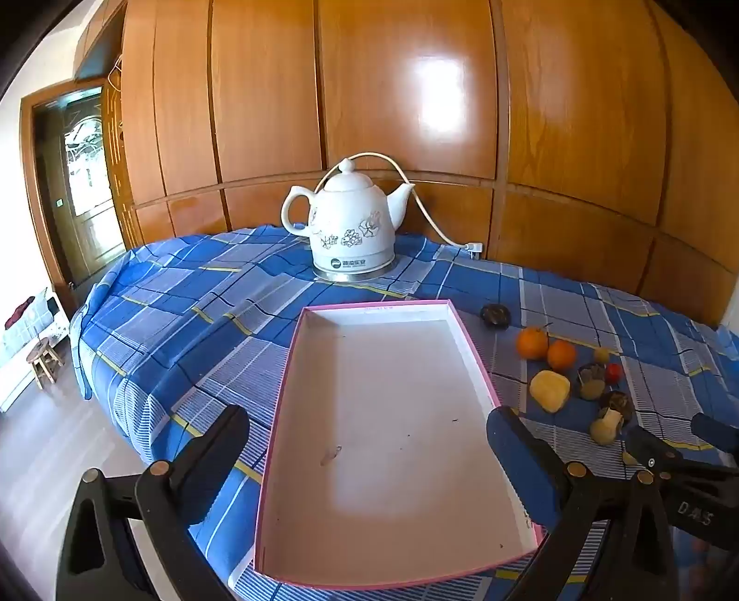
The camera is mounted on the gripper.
Is the wooden wall near [416, 92] more distant from the camera than 90cm? (yes/no) Answer: no
Can you tell if the tray near [472, 357] is more than 13cm away from the camera? (yes/no) Answer: yes
Is the white kettle near [347, 222] less than 20cm away from where the picture was taken? (yes/no) Answer: no
